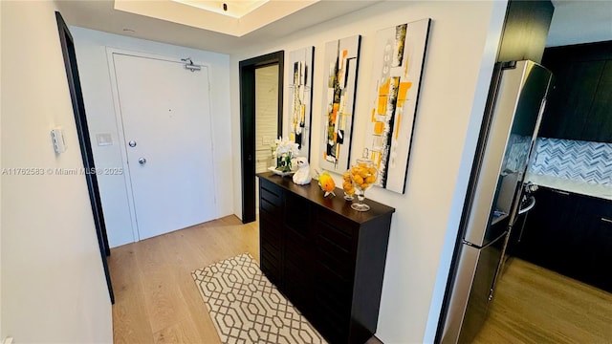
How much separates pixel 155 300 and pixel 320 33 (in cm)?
254

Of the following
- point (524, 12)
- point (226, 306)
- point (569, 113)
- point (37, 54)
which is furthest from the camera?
point (569, 113)

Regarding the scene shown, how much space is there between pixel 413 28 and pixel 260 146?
2.61 m

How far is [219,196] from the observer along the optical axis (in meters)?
3.47

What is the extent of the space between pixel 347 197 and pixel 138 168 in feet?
7.95

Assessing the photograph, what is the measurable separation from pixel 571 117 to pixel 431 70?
7.91 ft

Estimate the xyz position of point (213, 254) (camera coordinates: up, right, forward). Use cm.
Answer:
(-91, -102, 273)

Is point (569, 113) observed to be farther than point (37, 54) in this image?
Yes

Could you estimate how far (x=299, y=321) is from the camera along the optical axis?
1.91 meters

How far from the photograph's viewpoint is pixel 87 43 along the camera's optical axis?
89.7 inches

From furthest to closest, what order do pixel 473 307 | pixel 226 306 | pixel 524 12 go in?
pixel 226 306, pixel 473 307, pixel 524 12

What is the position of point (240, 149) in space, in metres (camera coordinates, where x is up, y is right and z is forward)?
(0.29, -0.85, 3.21)

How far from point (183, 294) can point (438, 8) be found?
2717 millimetres

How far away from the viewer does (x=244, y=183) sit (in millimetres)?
3297

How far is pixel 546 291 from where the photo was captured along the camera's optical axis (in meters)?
2.33

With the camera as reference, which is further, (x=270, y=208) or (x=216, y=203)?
(x=216, y=203)

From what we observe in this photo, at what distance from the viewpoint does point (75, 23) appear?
2092 millimetres

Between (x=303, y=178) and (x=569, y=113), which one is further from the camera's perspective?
(x=569, y=113)

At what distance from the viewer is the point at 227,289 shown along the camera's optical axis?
222 cm

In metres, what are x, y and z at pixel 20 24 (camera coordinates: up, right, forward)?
(0.53, -1.02, 0.88)

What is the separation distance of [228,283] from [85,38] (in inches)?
102

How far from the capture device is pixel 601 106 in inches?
93.0

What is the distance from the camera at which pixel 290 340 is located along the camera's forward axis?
176 centimetres
